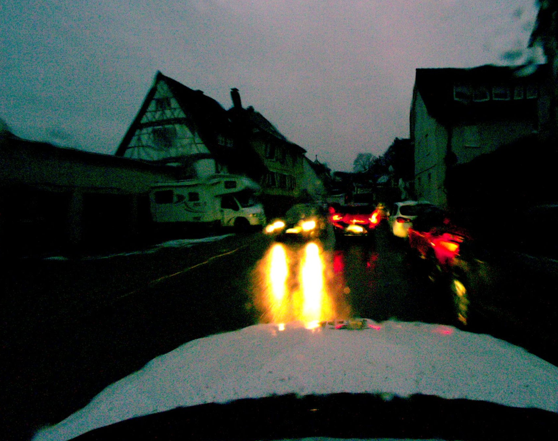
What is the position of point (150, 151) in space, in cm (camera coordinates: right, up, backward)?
(-913, 497, -2504)

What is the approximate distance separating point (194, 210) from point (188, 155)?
26.4ft

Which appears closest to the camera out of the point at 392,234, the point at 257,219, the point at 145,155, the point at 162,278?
the point at 162,278

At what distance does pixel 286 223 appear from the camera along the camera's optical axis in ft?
44.4

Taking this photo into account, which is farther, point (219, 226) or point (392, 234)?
point (219, 226)

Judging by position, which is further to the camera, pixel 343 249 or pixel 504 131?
pixel 504 131

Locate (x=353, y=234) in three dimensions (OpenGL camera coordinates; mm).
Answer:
(2743, -530, -11419)

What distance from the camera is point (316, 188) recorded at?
5595 centimetres

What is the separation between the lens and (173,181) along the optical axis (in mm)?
17769

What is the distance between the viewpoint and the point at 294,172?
36.9 meters

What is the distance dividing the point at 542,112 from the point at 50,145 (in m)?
17.7

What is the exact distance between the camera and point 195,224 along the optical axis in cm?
1753

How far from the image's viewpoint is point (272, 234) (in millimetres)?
15066

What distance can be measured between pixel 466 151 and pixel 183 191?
54.0ft

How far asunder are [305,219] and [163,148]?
50.9 ft

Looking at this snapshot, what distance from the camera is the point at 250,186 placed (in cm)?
1726

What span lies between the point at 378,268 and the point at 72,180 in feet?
44.2

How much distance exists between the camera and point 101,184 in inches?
636

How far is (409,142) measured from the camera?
26.0m

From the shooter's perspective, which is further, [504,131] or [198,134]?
[198,134]

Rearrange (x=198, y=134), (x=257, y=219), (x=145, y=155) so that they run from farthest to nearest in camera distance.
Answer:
(x=145, y=155)
(x=198, y=134)
(x=257, y=219)

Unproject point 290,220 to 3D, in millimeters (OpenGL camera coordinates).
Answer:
(511, -4, -13383)

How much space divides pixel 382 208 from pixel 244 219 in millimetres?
9765
